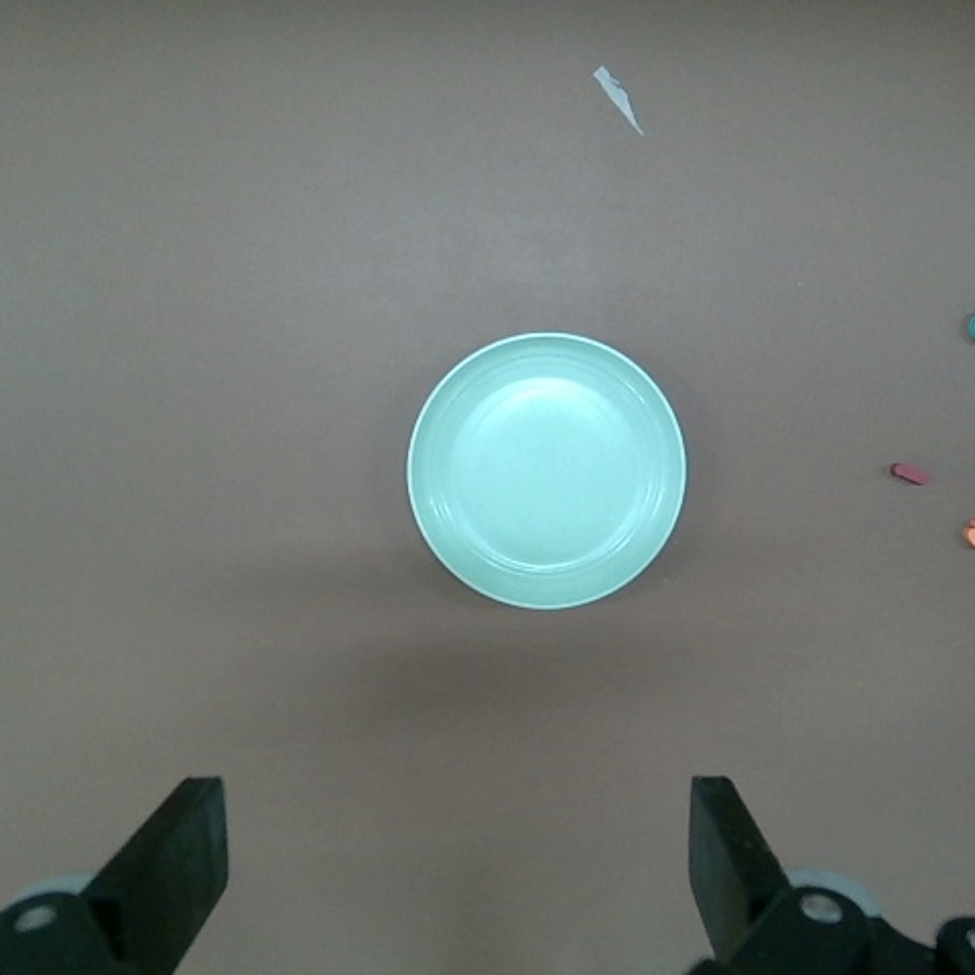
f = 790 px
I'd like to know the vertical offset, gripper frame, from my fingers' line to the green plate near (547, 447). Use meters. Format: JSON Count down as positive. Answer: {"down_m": -0.061}
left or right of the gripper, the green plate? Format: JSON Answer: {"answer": "right"}
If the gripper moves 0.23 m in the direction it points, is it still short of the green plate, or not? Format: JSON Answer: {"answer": true}
